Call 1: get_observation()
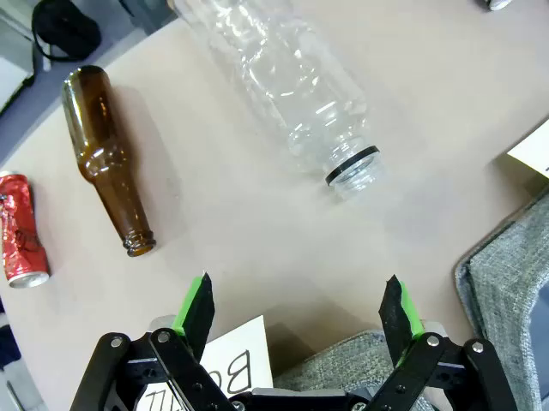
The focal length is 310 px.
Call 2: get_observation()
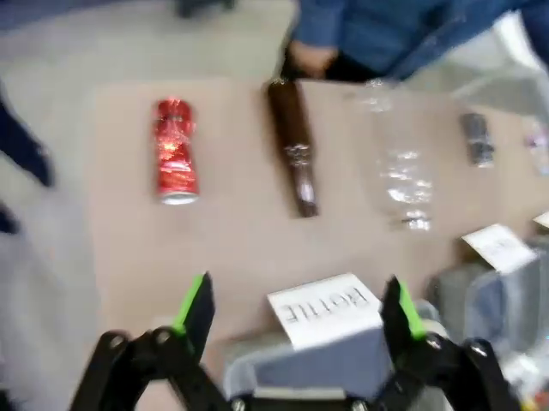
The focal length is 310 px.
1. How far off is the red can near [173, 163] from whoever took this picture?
about 357mm
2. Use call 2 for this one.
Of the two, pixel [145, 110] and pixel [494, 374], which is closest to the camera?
pixel [494, 374]
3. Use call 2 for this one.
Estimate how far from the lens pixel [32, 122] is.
about 1076mm
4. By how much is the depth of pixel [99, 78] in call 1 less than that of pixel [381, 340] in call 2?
187mm
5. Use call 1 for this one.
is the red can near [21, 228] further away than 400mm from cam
no
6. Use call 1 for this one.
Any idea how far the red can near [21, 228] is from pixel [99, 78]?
about 183mm
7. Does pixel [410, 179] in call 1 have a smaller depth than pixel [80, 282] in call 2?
yes
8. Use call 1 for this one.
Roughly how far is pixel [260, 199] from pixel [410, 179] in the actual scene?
about 122mm
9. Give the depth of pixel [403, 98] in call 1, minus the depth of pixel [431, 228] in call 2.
-262mm
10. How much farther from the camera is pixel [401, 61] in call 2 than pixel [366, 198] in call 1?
358mm
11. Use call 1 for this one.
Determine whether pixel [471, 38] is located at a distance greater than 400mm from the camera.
no
